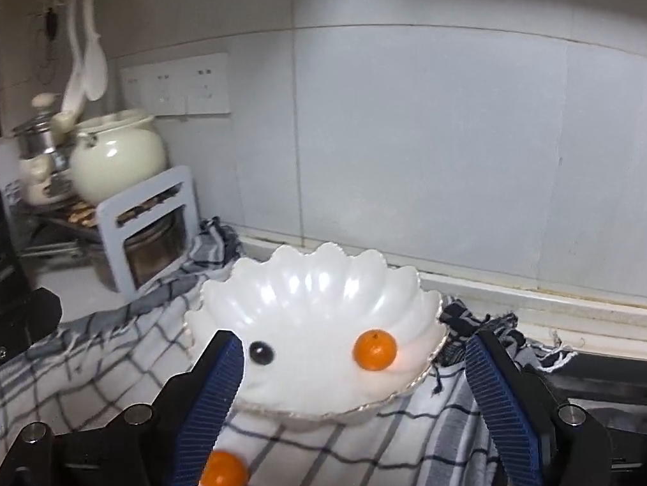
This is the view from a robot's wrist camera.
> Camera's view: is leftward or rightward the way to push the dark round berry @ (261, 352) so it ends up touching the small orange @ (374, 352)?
rightward
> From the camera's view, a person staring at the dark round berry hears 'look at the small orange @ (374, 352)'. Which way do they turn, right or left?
right
